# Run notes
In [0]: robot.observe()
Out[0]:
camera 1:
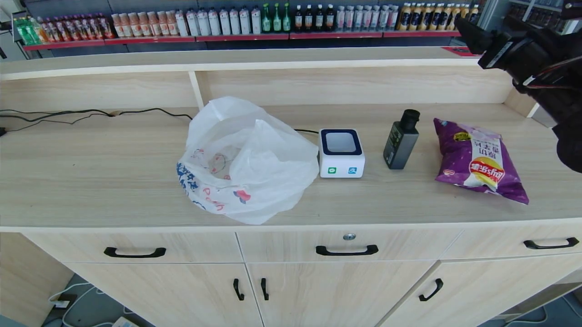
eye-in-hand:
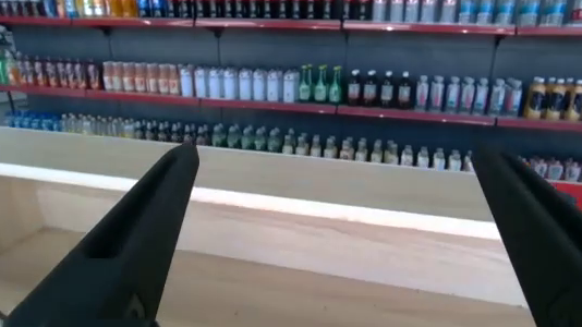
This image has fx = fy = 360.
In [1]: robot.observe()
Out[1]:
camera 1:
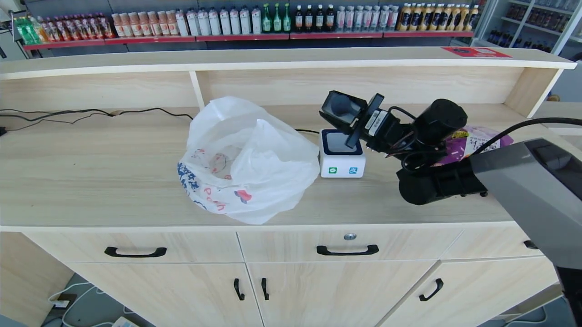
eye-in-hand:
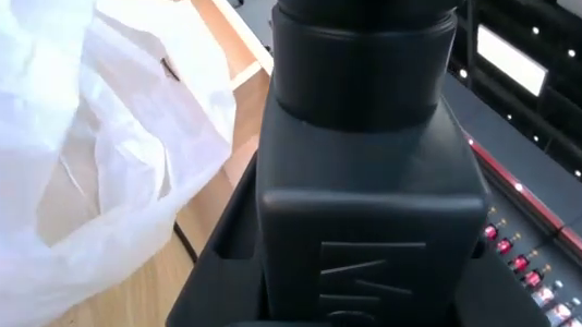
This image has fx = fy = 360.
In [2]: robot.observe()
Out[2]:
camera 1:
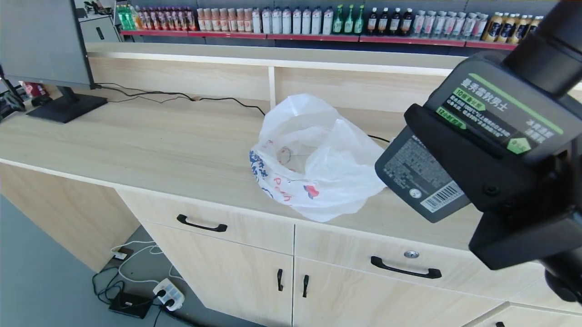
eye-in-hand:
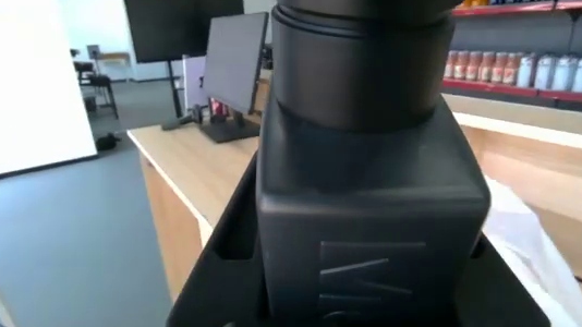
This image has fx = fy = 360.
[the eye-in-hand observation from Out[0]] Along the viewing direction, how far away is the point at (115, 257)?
8.1 centimeters
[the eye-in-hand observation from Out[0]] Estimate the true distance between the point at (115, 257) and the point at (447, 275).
50.2 centimeters
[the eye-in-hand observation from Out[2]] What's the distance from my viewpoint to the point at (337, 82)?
6.2 centimeters
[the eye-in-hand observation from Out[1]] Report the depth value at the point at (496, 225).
165.8 centimeters
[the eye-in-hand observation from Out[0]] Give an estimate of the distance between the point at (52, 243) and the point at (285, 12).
147.4 centimeters
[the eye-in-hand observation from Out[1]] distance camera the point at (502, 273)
7.4 centimeters
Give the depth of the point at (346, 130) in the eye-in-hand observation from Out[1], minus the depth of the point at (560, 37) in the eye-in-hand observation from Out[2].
-167.9 centimeters
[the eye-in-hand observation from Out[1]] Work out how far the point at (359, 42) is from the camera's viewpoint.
5.7 centimeters
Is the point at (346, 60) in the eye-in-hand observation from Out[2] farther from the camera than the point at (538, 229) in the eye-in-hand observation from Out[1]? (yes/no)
no
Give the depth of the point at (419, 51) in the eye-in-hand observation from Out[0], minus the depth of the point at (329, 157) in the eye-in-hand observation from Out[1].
162.6 centimeters
